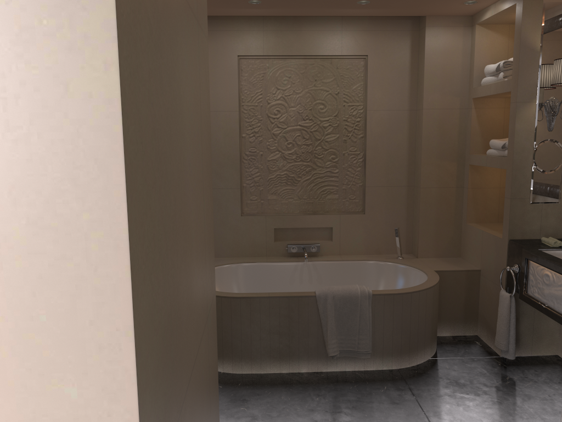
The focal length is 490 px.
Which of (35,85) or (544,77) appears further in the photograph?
(544,77)

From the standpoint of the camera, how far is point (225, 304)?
3.20 metres

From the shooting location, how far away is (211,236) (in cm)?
120

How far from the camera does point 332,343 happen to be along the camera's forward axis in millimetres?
3105

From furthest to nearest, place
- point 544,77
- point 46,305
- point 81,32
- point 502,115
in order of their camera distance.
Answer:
point 502,115 > point 544,77 > point 46,305 > point 81,32

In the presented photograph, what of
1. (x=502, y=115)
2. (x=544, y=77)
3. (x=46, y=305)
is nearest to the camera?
(x=46, y=305)

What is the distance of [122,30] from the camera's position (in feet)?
1.44

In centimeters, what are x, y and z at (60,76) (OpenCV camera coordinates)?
(-19, -12, 43)

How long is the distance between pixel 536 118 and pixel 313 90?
1697mm

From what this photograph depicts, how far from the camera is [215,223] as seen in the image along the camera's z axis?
4161 mm

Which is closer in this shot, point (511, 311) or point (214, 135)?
point (511, 311)

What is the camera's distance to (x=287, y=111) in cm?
407

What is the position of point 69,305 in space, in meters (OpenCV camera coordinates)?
(-0.20, 0.09, 0.46)

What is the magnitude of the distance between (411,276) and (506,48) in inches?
76.6

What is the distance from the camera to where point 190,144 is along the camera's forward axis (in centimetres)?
86

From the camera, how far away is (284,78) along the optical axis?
13.2 feet

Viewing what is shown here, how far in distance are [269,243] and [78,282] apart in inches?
148

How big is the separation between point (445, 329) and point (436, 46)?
2.24m

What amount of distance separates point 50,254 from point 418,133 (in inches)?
154

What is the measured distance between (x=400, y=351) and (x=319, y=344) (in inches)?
22.0

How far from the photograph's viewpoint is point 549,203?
10.9 ft

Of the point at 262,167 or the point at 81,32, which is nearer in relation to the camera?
the point at 81,32

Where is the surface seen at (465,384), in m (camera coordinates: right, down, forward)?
(1.17, 1.10, 3.08)
